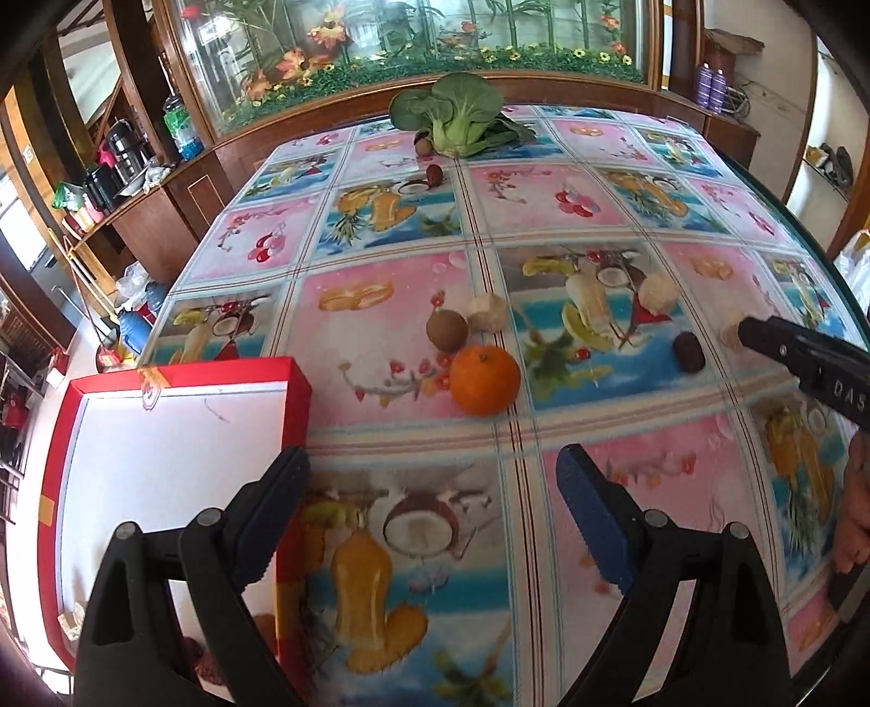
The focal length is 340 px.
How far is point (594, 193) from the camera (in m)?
0.267
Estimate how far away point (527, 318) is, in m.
0.194
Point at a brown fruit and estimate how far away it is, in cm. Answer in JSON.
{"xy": [445, 327], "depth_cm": 17.6}
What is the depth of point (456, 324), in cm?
17.7
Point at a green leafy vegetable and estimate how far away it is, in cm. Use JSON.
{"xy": [460, 111], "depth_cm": 29.0}
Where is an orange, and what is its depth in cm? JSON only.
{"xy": [484, 374], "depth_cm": 14.4}
